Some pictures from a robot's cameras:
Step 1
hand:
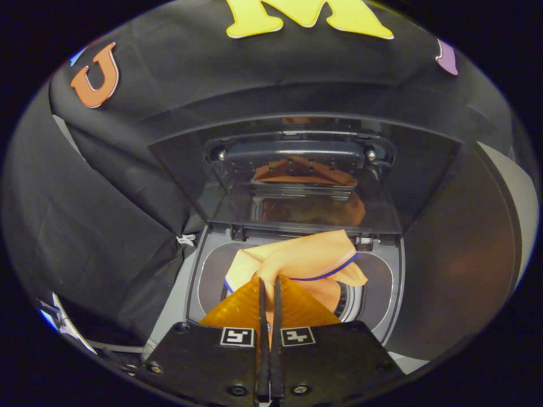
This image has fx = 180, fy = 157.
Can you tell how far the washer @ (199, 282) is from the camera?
Approximately 272 millimeters.
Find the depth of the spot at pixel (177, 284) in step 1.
Approximately 967 millimeters.
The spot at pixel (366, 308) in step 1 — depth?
Approximately 200 millimeters.
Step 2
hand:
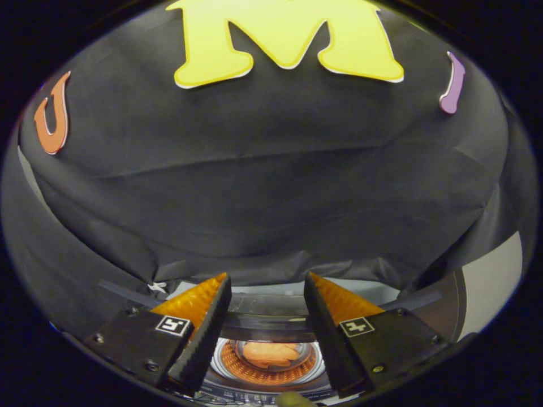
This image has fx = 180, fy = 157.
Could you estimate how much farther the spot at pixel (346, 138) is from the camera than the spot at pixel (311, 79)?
Approximately 95 millimeters.
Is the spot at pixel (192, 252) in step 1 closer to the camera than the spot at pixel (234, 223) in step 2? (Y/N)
N.
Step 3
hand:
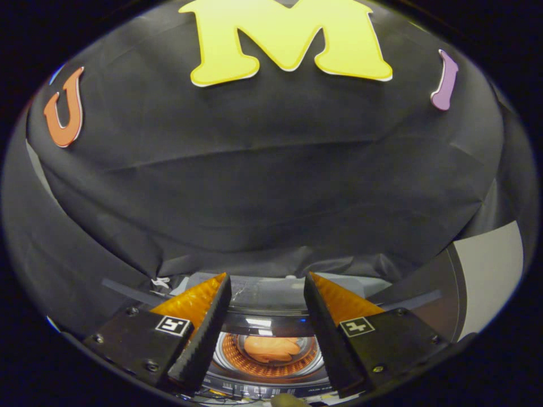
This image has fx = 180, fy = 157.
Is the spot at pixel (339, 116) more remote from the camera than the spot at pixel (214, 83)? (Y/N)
Y.
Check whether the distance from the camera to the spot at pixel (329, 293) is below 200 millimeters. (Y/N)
Y.
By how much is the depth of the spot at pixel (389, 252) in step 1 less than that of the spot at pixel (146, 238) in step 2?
353 millimeters.
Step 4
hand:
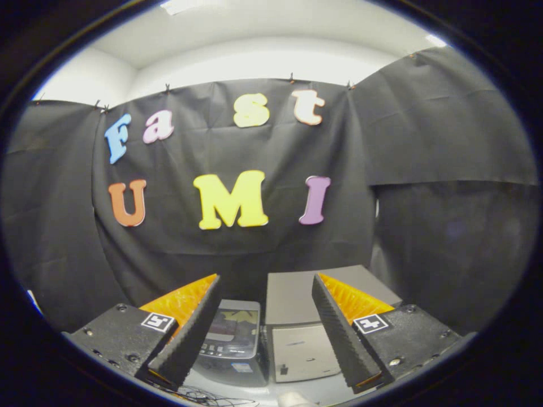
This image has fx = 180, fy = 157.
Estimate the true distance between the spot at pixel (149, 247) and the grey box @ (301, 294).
Approximately 926 millimeters.
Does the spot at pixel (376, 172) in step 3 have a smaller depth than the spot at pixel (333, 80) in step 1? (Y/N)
N.
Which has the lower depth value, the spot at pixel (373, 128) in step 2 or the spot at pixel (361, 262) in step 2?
The spot at pixel (373, 128) in step 2.
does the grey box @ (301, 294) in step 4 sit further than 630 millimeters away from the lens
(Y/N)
N.
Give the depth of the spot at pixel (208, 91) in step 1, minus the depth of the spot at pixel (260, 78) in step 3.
117 millimeters.
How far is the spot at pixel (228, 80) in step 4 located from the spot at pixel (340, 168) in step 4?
Approximately 941 millimeters.
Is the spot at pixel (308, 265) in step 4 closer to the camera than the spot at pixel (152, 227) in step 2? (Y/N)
N.
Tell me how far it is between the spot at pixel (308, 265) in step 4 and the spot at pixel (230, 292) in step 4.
Approximately 514 millimeters.
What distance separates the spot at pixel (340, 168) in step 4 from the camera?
Approximately 942 millimeters.
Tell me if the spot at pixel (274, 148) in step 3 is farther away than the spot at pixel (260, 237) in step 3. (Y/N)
N.
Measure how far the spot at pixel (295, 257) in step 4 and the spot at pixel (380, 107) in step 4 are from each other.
Approximately 1061 millimeters.
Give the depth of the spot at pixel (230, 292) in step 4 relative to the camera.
Approximately 975 millimeters.
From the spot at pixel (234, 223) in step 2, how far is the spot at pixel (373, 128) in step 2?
Approximately 451 millimeters.
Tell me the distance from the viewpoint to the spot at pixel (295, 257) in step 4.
Approximately 985 millimeters.
